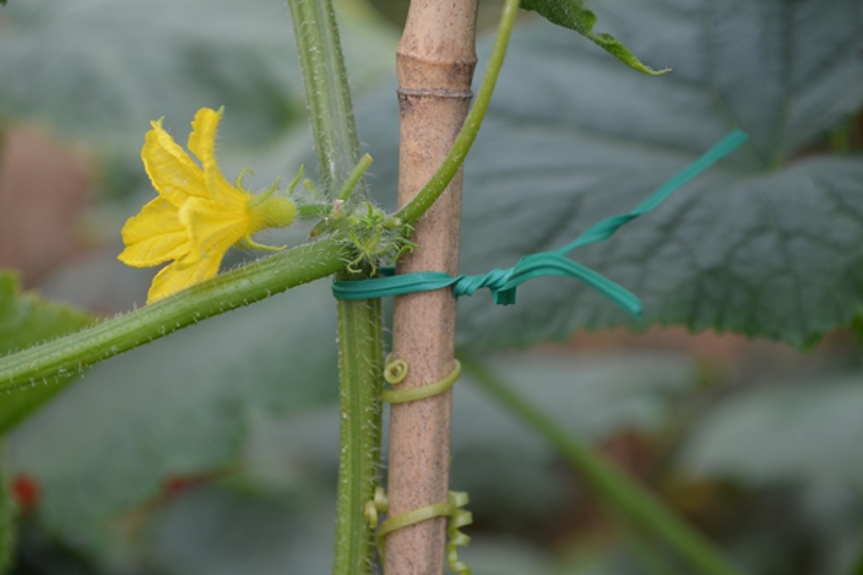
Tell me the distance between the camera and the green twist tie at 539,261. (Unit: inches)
About 11.5 inches
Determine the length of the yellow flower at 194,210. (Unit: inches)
About 1.5 inches
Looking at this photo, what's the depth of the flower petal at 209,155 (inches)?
About 10.5 inches
